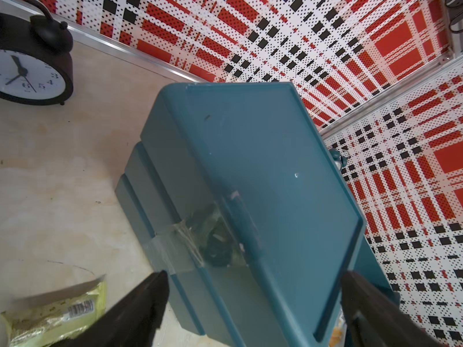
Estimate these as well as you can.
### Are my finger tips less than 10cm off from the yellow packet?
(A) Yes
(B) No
(B)

